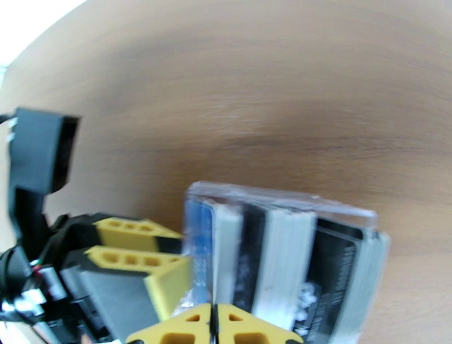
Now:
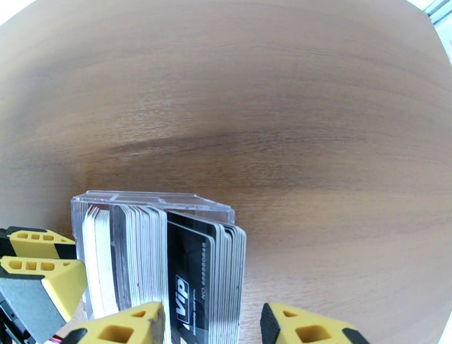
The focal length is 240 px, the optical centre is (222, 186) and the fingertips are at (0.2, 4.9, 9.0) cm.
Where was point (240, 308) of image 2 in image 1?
[364, 315]
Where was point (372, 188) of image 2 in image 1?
out of view
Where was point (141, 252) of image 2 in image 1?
[279, 253]
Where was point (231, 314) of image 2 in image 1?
[357, 320]
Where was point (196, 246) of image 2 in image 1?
[337, 251]
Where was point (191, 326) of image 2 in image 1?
[310, 331]
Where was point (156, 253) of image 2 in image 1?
[295, 256]
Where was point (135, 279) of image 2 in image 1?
[265, 282]
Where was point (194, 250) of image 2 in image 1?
[334, 255]
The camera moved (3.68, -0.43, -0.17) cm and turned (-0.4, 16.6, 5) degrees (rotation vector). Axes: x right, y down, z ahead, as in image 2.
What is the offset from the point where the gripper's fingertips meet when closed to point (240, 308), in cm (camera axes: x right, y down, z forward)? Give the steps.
Match in image 1: (364, 315)
Lens distortion: too large to triangulate
Depth by eye: about 10.4 cm
Right of the camera: about 0.9 cm
Down from the camera: about 5.9 cm
Offset = (right, down, depth) - fingertips = (0.9, 5.9, 10.4) - (0.2, 4.9, 9.0) = (0.7, 1.0, 1.4) cm
Would closing now pinch that exact spot? maybe
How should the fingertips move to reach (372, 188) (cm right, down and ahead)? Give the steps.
Match in image 1: out of view, so can't triangulate
Depth by eye: about 17.9 cm
Right of the camera: about 13.3 cm
Down from the camera: about 0.2 cm
Offset = (right, down, depth) - fingertips = (13.3, 0.2, 17.9) - (0.2, 4.9, 9.0) = (13.1, -4.7, 8.9) cm
Would closing now pinch that exact spot? no
